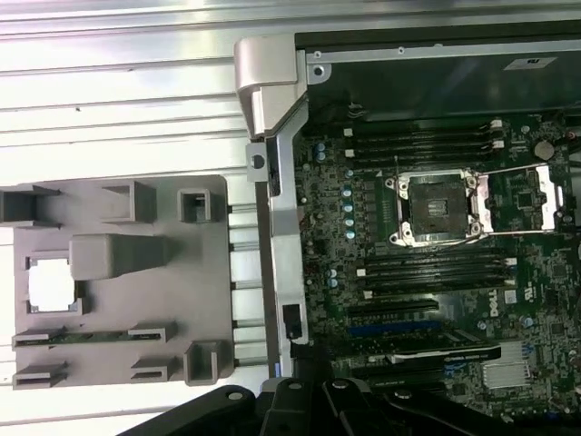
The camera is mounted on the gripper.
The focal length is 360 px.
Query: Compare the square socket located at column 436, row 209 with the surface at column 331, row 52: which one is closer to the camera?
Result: Going with the surface at column 331, row 52.
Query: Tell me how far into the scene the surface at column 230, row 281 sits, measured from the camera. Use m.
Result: Estimated at 0.371 m.
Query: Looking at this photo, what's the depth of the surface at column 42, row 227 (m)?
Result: Roughly 0.352 m.
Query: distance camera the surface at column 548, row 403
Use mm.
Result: It's about 358 mm away.
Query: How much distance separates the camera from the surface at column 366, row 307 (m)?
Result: Roughly 0.354 m from the viewpoint.
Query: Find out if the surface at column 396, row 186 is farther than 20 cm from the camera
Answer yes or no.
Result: Yes.
